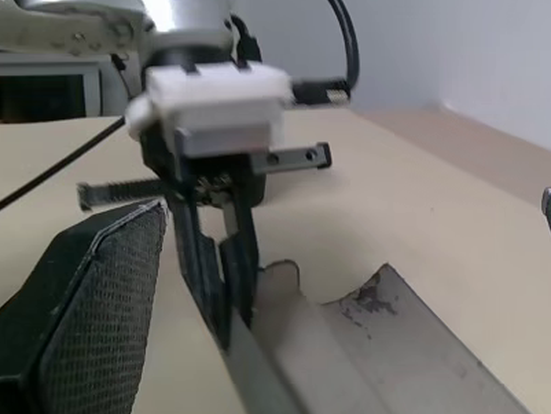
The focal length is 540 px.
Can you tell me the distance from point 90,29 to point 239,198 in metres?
0.11

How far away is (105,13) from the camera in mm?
244

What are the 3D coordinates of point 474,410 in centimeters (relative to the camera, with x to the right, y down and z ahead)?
(10.1, 10.3, 27.5)

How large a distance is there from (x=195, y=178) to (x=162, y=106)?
0.06 metres

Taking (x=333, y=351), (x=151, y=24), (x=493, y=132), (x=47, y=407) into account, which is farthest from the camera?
(x=493, y=132)

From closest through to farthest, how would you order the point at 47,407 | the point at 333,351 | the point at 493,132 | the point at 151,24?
the point at 47,407 → the point at 151,24 → the point at 333,351 → the point at 493,132

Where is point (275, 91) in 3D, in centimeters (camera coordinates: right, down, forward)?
(0.0, -4.8, 22.4)

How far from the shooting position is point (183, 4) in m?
0.25

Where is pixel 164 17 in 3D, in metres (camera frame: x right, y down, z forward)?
(-0.050, -0.086, 0.245)

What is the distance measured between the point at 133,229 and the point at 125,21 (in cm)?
19.4

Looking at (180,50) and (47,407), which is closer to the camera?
(47,407)

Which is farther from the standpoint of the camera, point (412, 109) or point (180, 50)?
point (412, 109)

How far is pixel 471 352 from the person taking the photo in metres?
0.32

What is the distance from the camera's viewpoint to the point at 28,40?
0.820 feet

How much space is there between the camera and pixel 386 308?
1.141 ft

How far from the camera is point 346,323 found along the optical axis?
0.33 m

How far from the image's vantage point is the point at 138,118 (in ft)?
0.81

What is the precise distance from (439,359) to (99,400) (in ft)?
0.89

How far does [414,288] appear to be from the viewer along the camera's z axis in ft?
1.24

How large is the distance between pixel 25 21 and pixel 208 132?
10.0 cm

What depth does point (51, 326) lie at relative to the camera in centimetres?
6.3

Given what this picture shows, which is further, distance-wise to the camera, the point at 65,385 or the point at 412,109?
the point at 412,109
